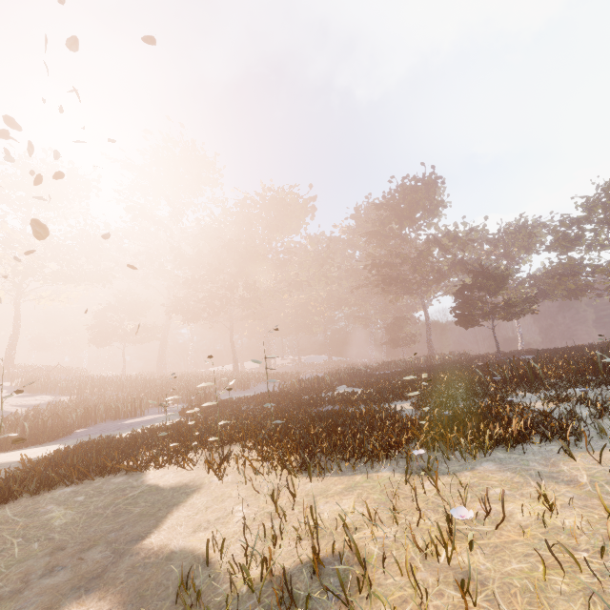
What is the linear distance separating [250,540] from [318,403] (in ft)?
31.8

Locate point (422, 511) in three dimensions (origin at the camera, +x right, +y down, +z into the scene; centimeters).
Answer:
(144, 253, 374)

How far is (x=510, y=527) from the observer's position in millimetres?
3168

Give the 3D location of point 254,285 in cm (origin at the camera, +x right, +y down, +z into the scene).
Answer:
(-723, -282, 4409)

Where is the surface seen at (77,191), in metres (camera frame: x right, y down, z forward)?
(-29.51, -14.79, 39.59)

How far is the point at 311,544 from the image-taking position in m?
3.57

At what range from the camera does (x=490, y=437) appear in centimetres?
537

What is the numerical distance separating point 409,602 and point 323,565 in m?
0.92

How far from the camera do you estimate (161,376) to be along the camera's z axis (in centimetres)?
3544

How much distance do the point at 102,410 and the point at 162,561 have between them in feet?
61.2

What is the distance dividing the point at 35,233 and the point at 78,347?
66.7 meters

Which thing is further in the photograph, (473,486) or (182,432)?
(182,432)

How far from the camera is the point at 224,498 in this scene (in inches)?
199

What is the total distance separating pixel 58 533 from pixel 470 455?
255 inches

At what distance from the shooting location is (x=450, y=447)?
566 cm

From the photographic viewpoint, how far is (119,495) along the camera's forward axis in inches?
224

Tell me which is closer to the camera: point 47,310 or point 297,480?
point 297,480

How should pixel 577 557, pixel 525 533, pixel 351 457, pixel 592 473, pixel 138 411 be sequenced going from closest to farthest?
pixel 577 557 < pixel 525 533 < pixel 592 473 < pixel 351 457 < pixel 138 411

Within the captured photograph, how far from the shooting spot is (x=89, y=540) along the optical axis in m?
4.42

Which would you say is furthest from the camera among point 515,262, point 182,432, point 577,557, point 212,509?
point 515,262

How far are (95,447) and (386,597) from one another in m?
9.29

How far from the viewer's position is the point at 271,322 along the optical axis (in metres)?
77.1

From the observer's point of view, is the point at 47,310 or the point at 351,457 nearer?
the point at 351,457
